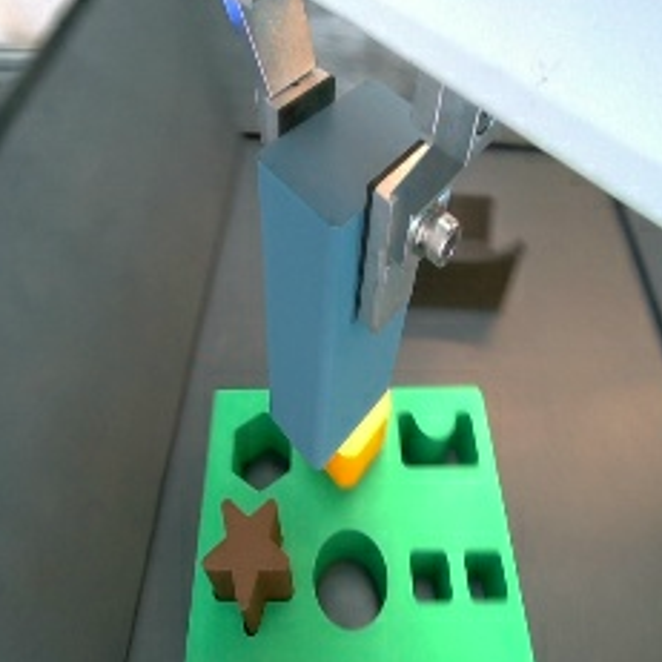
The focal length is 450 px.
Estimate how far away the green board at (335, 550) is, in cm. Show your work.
Actual size ≈ 22.7 cm
Edges: (199, 550), (511, 550)
Apparent size = 511 − 199 = 312 px
Distance = focal length × actual size / apparent size = 450 × 22.7 / 312 = 32.7 cm
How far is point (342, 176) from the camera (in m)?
0.13
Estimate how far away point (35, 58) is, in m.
0.43
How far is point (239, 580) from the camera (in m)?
0.27
